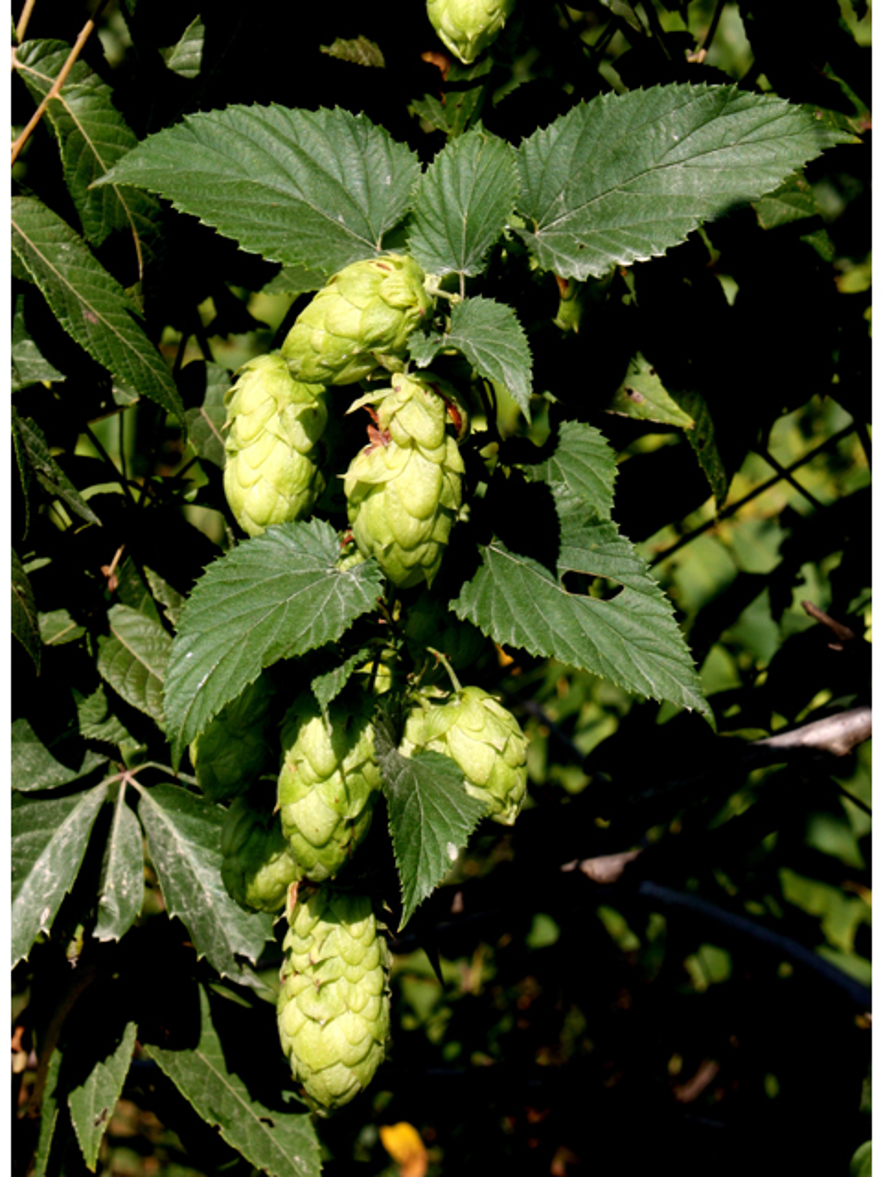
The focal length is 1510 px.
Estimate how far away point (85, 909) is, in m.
0.334
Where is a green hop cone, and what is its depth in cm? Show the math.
Pixel: (333, 995)
Opposite edges: (333, 889), (333, 1108)
Size in the image = 1108 − 889 = 219 px
Actual size ≈ 4.1 cm
Depth = focal length × actual size ÷ size in the image = 1510 × 4.1 ÷ 219 = 28.3 cm
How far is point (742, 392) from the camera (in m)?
0.331
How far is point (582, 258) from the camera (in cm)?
27.4
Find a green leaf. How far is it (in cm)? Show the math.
Pixel: (653, 170)
Opposite edges: (521, 214), (845, 133)
Size in the image = √((845 − 521)² + (214 − 133)²) = 334 px
Actual size ≈ 6.1 cm
Depth = focal length × actual size ÷ size in the image = 1510 × 6.1 ÷ 334 = 27.6 cm
